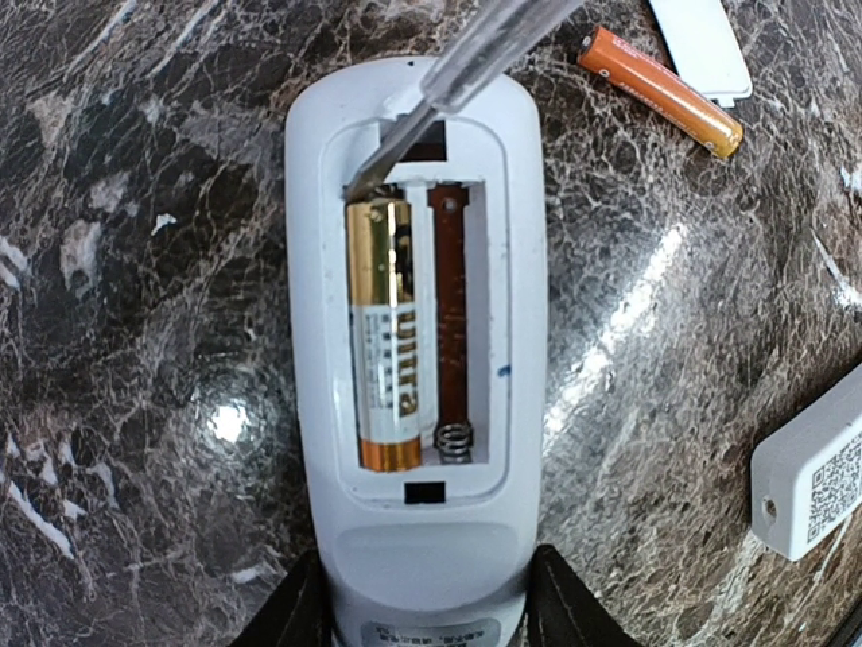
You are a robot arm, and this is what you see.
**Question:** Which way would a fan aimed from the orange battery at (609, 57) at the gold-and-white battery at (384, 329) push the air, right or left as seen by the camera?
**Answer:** left

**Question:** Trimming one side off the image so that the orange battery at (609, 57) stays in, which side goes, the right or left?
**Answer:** left

